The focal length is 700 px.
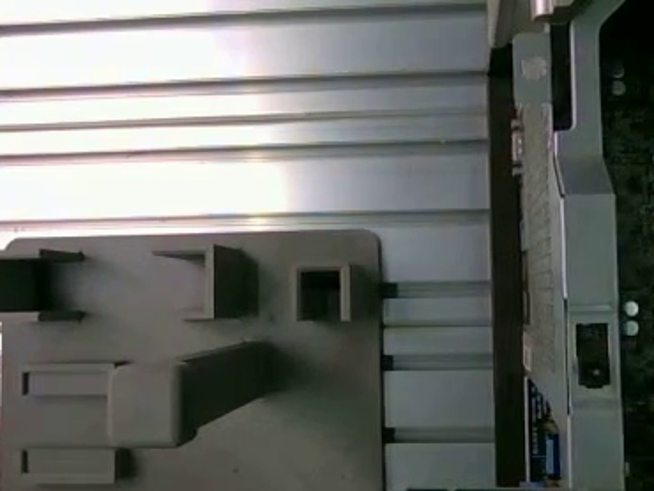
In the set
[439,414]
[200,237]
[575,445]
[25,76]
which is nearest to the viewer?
[575,445]

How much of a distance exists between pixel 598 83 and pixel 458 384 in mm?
201

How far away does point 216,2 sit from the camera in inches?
16.49

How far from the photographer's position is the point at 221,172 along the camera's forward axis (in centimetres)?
41.2

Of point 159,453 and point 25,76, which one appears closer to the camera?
point 159,453

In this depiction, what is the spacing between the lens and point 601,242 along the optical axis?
0.206m

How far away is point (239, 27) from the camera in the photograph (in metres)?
0.416

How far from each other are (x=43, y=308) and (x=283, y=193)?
15.2 cm

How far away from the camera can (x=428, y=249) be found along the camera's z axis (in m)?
0.385

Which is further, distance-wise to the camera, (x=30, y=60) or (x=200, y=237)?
(x=30, y=60)

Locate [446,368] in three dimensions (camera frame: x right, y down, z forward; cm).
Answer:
(6.6, 6.7, 37.9)

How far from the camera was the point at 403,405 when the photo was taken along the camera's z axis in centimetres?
38.2

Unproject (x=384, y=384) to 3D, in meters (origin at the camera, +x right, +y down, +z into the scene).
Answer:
(0.032, 0.076, 0.385)

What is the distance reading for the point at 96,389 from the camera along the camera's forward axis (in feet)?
1.314

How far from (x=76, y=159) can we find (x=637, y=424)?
347 mm

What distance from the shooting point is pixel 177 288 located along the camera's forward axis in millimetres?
405

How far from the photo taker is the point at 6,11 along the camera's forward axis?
1.461 feet

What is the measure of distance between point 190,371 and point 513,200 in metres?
0.188

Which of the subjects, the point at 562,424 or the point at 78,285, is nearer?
the point at 562,424

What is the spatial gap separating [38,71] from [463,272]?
280 mm

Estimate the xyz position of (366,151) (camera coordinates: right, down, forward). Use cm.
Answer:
(2.3, -5.3, 39.6)

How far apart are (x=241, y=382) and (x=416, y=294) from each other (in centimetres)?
10.5

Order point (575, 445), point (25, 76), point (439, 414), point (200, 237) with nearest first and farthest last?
1. point (575, 445)
2. point (439, 414)
3. point (200, 237)
4. point (25, 76)
